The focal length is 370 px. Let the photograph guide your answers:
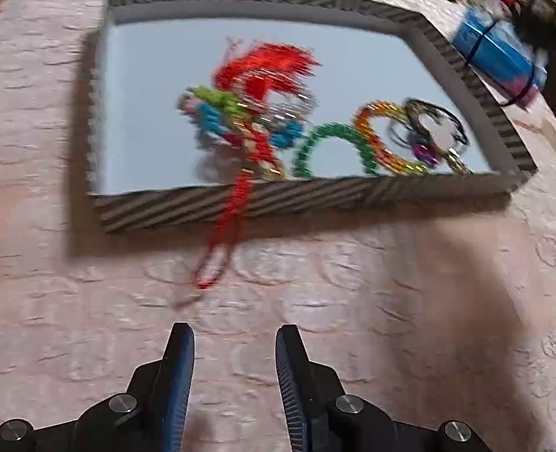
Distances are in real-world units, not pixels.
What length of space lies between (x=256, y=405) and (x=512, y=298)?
7.85 inches

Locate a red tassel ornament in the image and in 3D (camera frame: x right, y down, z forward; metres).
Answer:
[272,66], at (-0.002, -0.125, 0.270)

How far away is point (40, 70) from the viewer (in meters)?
0.230

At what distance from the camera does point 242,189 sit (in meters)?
0.172

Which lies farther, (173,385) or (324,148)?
(324,148)

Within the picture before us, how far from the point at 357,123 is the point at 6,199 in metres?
0.243

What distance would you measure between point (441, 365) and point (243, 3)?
331 mm

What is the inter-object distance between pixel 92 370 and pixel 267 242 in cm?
11.3

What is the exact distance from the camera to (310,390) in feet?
0.262

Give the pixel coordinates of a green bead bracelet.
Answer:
(328, 146)

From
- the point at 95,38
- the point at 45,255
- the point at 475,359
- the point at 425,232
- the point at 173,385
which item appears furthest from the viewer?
the point at 95,38

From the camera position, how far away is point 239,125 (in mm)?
214

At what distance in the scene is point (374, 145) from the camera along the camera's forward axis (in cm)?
25.4

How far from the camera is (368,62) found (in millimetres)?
315

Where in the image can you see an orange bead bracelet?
(379, 134)

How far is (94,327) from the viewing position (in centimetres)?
15.6

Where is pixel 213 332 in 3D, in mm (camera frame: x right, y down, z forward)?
(-31, 51, 170)

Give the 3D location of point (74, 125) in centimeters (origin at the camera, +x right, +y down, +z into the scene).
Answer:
(-13.2, -7.0, 21.0)

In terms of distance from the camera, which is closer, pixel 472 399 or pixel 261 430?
pixel 261 430

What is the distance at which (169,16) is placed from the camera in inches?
11.18
